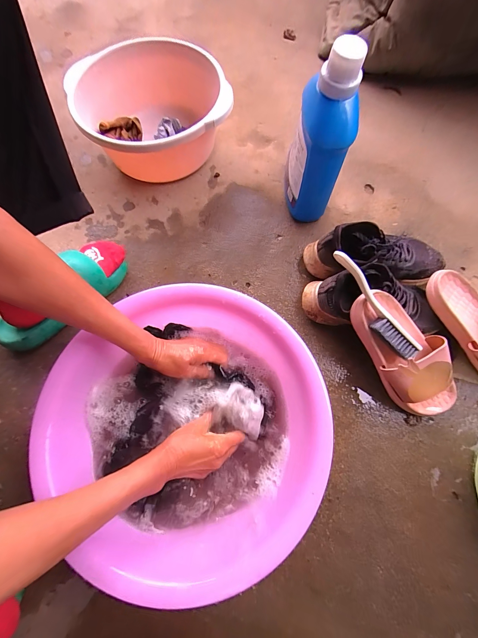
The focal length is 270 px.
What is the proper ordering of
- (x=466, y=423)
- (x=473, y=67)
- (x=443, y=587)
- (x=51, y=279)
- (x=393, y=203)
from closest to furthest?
1. (x=51, y=279)
2. (x=443, y=587)
3. (x=466, y=423)
4. (x=393, y=203)
5. (x=473, y=67)

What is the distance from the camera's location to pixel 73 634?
376mm

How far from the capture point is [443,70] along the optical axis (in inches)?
27.99

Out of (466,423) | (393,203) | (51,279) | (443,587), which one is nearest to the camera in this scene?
(51,279)

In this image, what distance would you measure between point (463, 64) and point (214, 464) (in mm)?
1071

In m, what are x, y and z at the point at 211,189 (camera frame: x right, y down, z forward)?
(-0.063, -0.294, 0.636)

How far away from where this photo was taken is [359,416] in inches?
18.78

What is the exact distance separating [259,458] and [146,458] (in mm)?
178

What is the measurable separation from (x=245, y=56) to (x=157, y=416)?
0.990 metres

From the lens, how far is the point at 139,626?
38.4cm

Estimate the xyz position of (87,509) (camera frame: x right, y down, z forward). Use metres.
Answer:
(-0.151, 0.191, 0.267)

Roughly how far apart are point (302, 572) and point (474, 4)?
1.151 meters

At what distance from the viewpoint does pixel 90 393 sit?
0.413 m

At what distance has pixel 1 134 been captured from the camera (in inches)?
11.72

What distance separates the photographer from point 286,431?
42.2cm

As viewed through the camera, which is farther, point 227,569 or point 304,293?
point 304,293

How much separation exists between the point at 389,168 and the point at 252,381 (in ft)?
1.991

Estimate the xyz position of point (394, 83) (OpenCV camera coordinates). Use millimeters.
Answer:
(412, -623, 751)

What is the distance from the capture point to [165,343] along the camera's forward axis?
0.415 m

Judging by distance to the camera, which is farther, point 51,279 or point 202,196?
point 202,196

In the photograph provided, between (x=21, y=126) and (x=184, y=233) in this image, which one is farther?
(x=184, y=233)

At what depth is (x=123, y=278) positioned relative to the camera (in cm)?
54.9

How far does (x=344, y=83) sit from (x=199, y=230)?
338 millimetres
